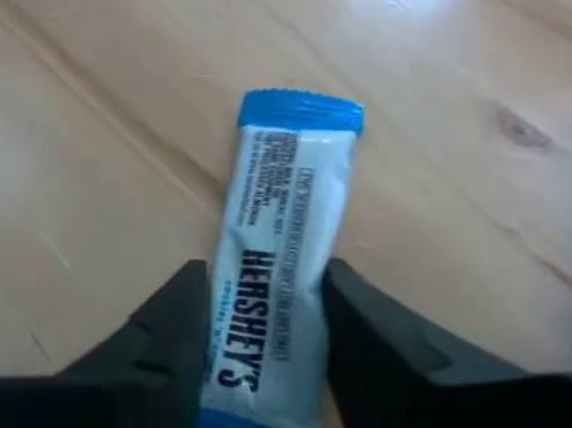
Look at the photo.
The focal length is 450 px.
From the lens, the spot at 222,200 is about 10.4 centimeters away.
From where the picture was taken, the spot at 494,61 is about 12.1 centimeters away.
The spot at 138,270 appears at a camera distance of 9.7 centimeters.
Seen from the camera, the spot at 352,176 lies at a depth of 10.8 centimeters.
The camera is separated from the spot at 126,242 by 9.9 centimeters.
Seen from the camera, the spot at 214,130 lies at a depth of 11.1 centimeters.
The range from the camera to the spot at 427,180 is 10.8 centimeters.
